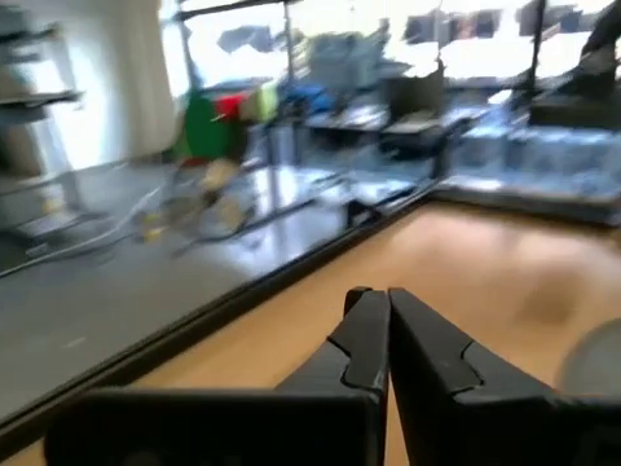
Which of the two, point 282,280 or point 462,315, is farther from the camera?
point 282,280

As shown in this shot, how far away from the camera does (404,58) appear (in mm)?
3378

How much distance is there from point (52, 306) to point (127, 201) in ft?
5.803

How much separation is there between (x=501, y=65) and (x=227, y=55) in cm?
252.4

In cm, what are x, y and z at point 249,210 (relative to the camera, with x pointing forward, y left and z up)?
(312.1, 44.5, 16.6)

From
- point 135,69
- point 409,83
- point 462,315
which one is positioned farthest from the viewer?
point 135,69

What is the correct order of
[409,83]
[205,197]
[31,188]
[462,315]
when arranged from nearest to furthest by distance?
1. [462,315]
2. [409,83]
3. [205,197]
4. [31,188]

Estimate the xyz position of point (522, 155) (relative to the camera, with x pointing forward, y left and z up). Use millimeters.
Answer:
(2715, -1422, 517)

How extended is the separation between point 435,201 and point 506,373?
0.756 m

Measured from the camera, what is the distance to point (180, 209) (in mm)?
3056

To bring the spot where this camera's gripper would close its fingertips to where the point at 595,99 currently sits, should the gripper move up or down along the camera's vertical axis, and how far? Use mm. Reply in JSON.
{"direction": "up", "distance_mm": 250}

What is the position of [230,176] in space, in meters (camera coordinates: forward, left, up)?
(3.166, 0.585, 0.418)

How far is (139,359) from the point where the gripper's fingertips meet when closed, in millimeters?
339

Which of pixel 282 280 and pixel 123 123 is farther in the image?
pixel 123 123

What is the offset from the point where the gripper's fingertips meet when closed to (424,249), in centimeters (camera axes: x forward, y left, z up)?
(48.5, -14.8, -0.3)

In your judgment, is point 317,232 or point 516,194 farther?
point 317,232

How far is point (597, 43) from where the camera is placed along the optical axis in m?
0.673

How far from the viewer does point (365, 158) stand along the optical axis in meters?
3.601

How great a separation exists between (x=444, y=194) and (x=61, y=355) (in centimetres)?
193.4

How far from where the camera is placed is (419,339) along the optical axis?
0.240 feet

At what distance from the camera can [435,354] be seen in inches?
2.67

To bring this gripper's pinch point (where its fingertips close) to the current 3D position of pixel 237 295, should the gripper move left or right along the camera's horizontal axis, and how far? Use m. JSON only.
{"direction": "left", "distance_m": 0.099}

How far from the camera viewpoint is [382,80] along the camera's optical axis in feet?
8.171

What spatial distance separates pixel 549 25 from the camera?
3.168 feet

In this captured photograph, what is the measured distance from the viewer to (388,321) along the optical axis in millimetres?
84

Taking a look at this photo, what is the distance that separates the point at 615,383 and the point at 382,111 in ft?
8.137

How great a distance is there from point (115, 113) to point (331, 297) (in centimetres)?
461.2
